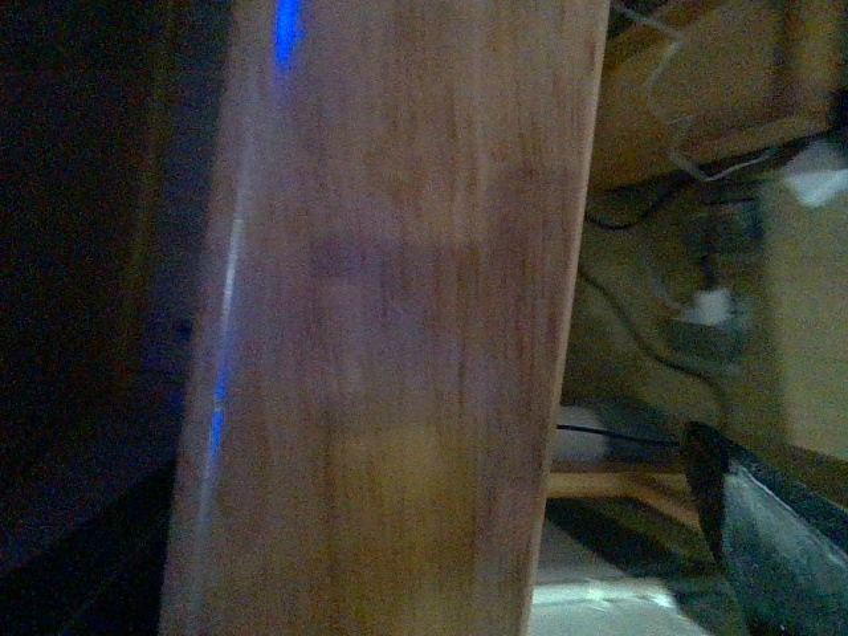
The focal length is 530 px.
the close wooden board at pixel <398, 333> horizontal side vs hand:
Left.
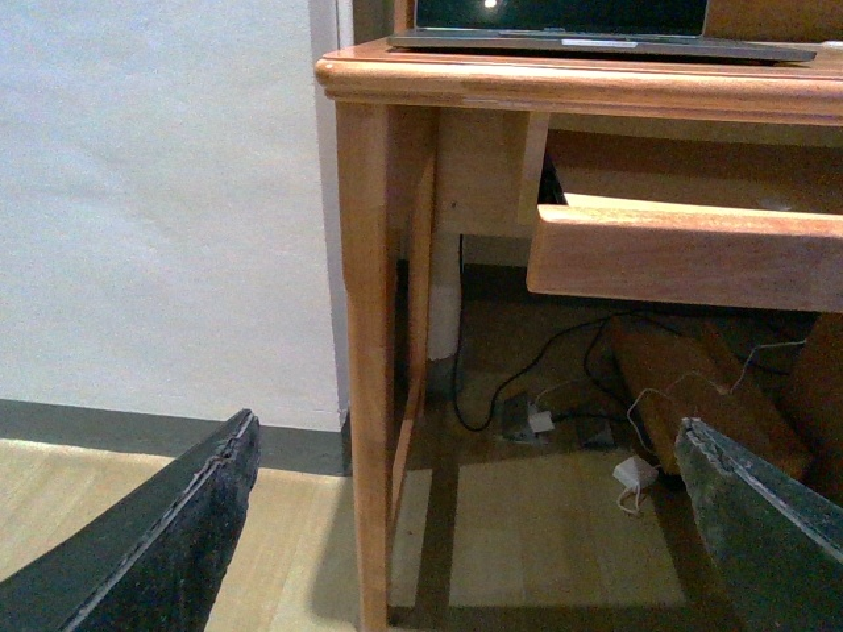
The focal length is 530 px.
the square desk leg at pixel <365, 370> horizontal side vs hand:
Left.
